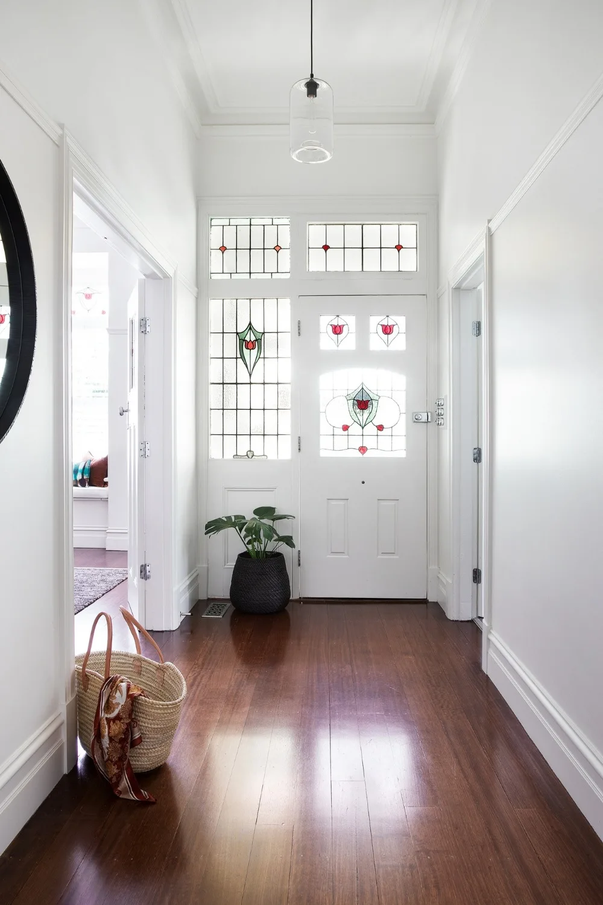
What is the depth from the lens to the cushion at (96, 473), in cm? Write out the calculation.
Edge pixels: (102, 457), (100, 487)
True size across the line of sight: about 31.1 cm
Size in the image = sqrt((102 - 100)^2 + (487 - 457)^2) = 30 px
Focal length: about 620 px
Depth = focal length * true size / size in the image = 620 * 31.1 / 30 = 642.7 cm
